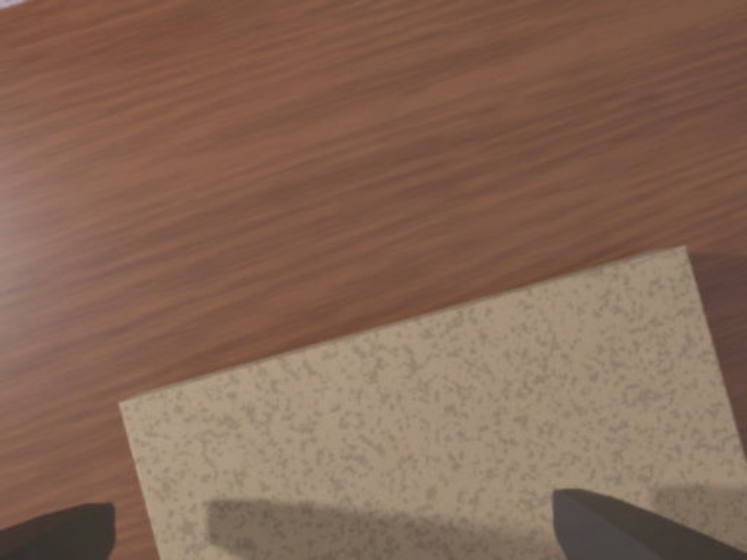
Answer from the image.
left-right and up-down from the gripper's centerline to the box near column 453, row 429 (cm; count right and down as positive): [3.2, -1.7]
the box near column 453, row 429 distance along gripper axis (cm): 2.2
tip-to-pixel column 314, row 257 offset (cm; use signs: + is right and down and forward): [-0.9, -6.6, 4.4]
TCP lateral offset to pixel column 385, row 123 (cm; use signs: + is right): 1.4
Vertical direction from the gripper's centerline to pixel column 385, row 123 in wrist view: up
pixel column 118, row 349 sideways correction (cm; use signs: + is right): -6.9
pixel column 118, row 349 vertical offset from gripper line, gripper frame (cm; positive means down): -3.7
